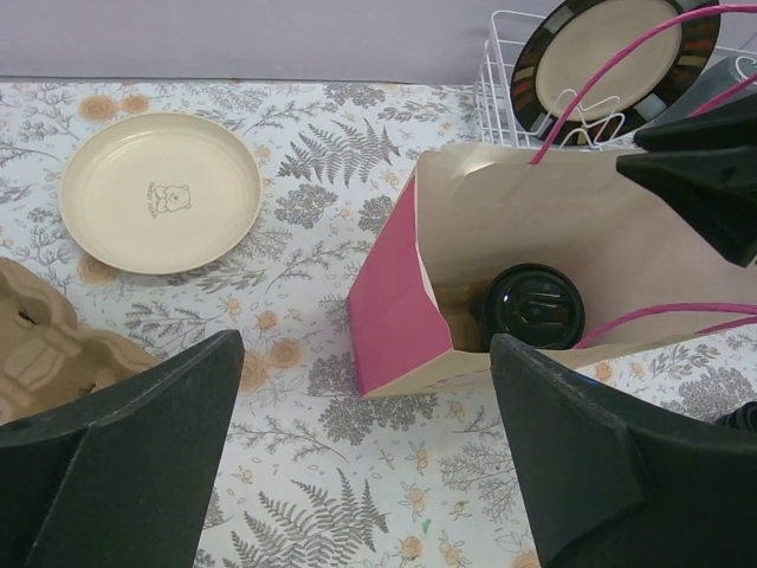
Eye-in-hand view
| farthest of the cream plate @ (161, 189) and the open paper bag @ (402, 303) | the cream plate |
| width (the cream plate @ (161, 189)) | 19.6 cm |
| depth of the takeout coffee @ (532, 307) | 38.8 cm |
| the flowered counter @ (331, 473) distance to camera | 42.6 cm |
